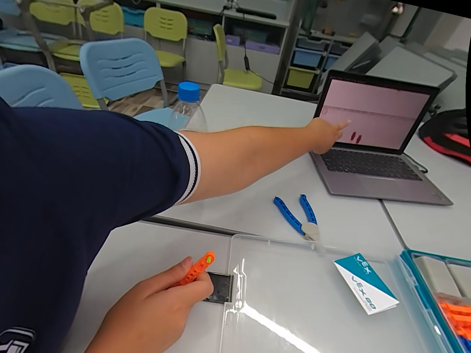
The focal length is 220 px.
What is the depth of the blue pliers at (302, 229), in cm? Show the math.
Edges: (278, 197), (310, 240)
Actual size across the view ≈ 10.2 cm
Apparent size = √((310 - 278)² + (240 - 197)²) = 54 px
Distance = focal length × actual size / apparent size = 220 × 10.2 / 54 = 41.6 cm
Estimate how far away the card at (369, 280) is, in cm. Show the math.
Edges: (347, 256), (385, 310)
Actual size across the view ≈ 9.3 cm
Apparent size = √((385 - 347)² + (310 - 256)²) = 66 px
Distance = focal length × actual size / apparent size = 220 × 9.3 / 66 = 31.0 cm
